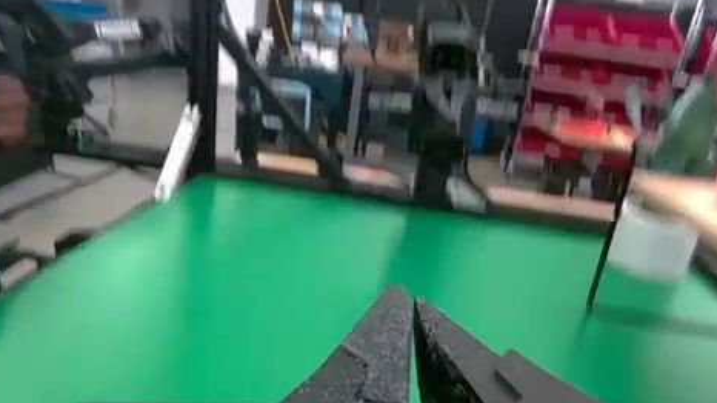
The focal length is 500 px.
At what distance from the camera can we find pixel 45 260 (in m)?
0.448

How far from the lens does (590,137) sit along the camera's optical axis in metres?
2.823

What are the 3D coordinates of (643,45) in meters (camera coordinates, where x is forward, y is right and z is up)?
(3.677, 2.084, 1.140)

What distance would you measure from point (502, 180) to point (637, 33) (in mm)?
1522

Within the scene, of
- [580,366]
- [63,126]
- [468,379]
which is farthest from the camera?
[63,126]

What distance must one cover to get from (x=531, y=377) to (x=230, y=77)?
28.41 inches

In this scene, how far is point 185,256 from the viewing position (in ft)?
1.637

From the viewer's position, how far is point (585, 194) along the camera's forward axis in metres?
2.743

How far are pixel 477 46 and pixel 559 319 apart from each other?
31.7cm

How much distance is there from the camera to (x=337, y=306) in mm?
448

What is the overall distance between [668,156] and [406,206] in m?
0.334

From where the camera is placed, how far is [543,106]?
3765 mm

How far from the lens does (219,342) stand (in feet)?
1.230

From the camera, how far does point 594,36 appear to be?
3690mm

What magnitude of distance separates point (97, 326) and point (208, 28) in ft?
1.521

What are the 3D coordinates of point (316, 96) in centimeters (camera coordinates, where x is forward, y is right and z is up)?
(263.8, -22.2, 55.0)

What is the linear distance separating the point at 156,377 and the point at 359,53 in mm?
2488

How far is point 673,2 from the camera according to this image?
3.678 m

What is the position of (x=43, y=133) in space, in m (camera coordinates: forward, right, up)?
(0.781, -0.495, 0.108)

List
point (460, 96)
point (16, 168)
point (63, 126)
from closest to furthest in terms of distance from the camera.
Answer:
point (460, 96) → point (63, 126) → point (16, 168)

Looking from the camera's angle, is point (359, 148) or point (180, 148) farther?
point (359, 148)

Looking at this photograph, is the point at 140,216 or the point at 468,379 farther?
the point at 140,216

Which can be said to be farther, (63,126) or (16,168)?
(16,168)
